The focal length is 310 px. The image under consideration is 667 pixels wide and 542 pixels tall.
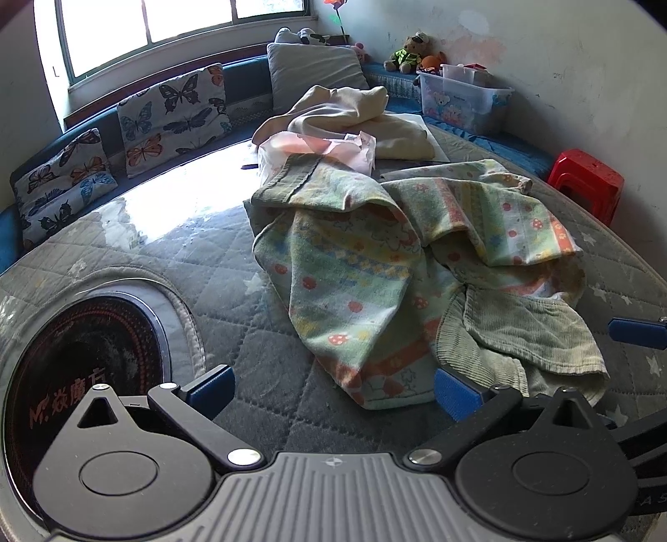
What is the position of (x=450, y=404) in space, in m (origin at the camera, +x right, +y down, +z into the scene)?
(0.047, 0.046, 0.116)

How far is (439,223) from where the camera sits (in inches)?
8.73

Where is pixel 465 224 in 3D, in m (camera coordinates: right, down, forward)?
(0.096, -0.050, 0.211)

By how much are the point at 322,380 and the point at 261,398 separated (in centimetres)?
3.9

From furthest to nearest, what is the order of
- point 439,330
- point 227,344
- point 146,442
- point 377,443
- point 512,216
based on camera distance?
1. point 512,216
2. point 227,344
3. point 439,330
4. point 377,443
5. point 146,442

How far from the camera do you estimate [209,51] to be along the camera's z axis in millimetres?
1667

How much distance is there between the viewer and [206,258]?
271mm

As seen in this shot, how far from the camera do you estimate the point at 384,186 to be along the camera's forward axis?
249 millimetres

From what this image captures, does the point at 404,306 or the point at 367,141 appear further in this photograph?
the point at 367,141

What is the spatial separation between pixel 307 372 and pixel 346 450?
5.6 cm

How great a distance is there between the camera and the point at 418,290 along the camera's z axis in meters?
0.20

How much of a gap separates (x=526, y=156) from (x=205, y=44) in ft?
7.53

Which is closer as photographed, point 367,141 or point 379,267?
point 379,267

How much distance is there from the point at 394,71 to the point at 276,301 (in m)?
1.90

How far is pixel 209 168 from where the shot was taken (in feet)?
1.34

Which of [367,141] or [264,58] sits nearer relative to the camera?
[367,141]

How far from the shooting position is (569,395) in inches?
3.03

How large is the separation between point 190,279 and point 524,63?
65.57 inches

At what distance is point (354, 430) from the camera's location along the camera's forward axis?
165 mm

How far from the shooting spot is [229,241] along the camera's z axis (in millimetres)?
285

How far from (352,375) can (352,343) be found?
0.02 m

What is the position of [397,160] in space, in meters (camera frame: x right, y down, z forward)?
(0.081, -0.176, 0.380)

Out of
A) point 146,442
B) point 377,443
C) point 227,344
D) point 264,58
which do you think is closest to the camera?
point 146,442
